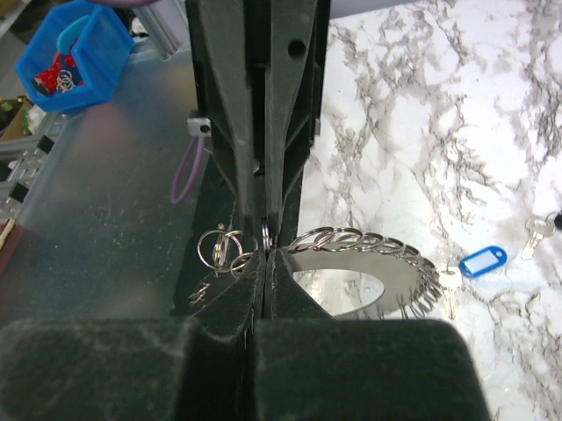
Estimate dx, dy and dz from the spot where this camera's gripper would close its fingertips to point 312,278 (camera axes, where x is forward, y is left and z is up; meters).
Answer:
(0.251, -0.039, -0.057)

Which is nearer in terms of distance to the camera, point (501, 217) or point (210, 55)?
point (210, 55)

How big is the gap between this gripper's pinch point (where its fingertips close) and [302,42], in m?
0.096

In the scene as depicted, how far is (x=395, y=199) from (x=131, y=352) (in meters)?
0.417

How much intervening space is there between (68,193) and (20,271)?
0.149 meters

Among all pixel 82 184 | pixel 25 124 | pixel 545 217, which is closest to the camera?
pixel 545 217

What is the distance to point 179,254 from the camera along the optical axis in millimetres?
470

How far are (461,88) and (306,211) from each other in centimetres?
27.8

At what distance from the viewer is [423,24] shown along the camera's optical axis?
1.845 feet

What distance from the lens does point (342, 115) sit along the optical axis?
51.4cm

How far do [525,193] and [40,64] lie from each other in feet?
2.892

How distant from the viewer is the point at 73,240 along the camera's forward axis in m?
0.548

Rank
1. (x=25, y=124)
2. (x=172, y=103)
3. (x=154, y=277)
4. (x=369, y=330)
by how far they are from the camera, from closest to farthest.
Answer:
(x=369, y=330) → (x=154, y=277) → (x=172, y=103) → (x=25, y=124)

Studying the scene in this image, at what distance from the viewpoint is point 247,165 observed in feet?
0.484

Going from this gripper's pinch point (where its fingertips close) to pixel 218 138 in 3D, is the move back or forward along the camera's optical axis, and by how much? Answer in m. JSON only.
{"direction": "forward", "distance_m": 0.045}

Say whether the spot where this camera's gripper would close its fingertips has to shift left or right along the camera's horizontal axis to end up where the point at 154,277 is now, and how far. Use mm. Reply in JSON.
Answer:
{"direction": "left", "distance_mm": 167}

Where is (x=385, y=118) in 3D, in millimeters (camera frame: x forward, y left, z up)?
(487, -145, 133)

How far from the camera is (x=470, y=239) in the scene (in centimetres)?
37.0

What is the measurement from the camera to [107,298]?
0.470m

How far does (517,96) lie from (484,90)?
0.040 m

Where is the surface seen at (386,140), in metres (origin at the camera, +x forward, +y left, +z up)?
(0.468, -0.141, 0.097)

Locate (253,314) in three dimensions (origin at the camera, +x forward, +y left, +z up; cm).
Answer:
(8.3, 0.7, -2.5)

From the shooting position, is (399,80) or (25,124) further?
(25,124)

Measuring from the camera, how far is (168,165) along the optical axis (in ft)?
1.865

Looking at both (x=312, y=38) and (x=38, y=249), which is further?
(x=38, y=249)

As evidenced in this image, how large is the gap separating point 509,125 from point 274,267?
0.434 m

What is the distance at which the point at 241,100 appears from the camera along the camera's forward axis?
14.9 centimetres
